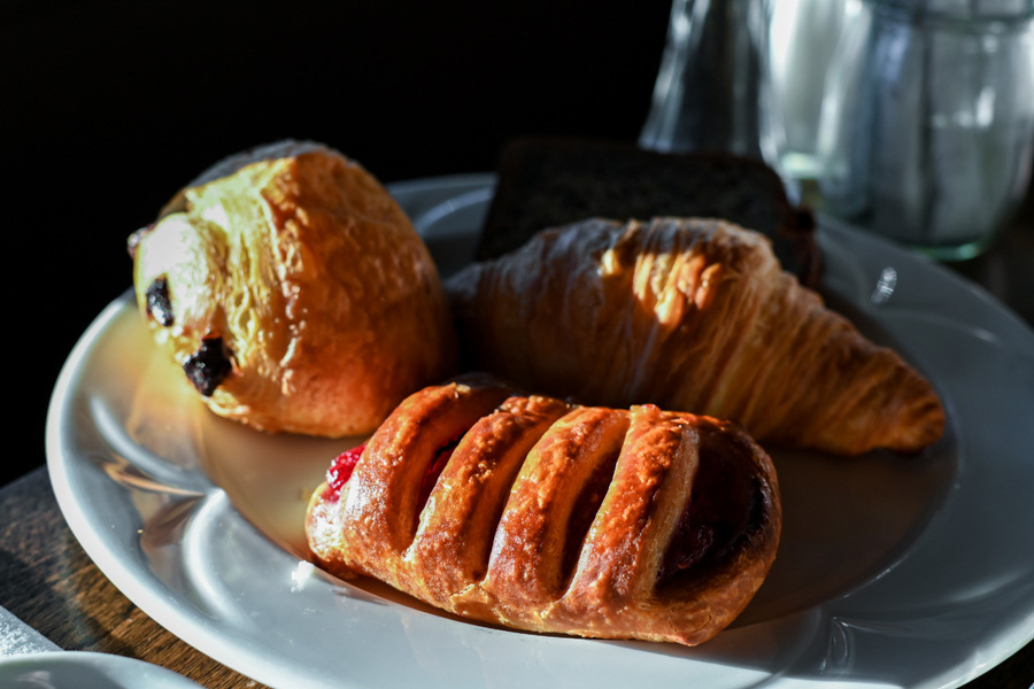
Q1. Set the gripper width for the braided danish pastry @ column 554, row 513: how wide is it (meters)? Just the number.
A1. 0.050

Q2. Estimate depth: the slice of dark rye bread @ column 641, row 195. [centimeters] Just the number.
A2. 46.1

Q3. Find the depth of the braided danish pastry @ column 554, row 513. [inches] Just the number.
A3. 12.5

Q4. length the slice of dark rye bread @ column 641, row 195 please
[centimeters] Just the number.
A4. 9.7

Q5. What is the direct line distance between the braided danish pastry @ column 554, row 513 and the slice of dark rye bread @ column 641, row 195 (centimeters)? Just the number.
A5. 16.9

